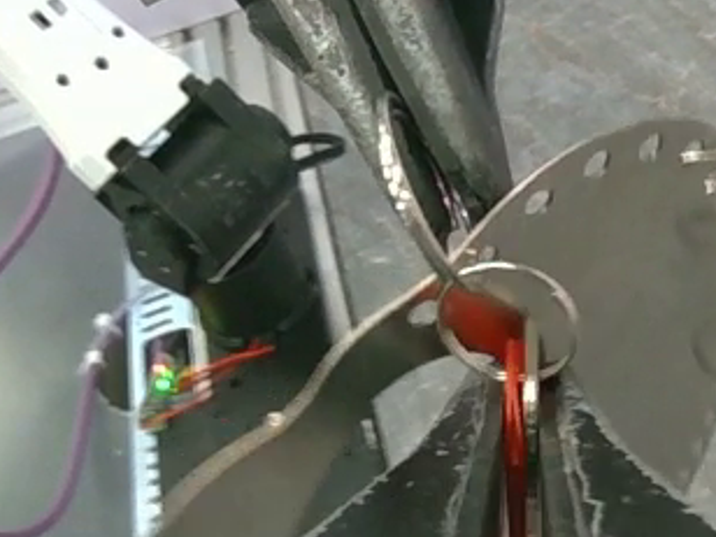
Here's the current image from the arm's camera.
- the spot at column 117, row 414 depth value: 583 millimetres
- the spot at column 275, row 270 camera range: 553 millimetres
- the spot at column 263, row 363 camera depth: 563 millimetres
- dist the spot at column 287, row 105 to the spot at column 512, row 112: 165 millimetres
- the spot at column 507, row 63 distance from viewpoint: 676 millimetres
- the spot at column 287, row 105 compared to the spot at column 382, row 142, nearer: the spot at column 382, row 142
